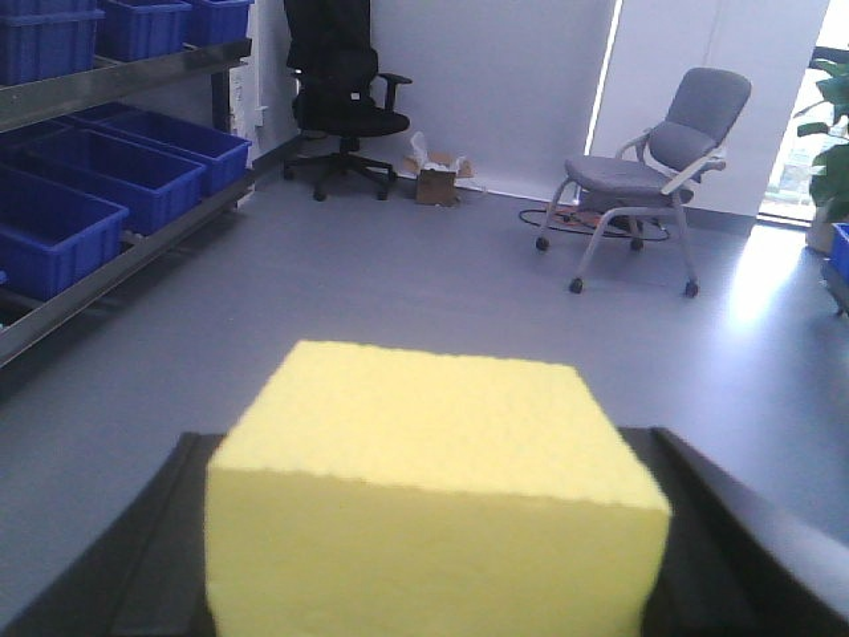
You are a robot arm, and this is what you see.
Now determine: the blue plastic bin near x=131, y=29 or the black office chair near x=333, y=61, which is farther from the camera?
The black office chair
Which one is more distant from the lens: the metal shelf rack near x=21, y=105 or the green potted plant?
The green potted plant
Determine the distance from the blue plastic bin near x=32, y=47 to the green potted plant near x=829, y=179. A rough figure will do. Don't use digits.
Three hundred fourteen centimetres
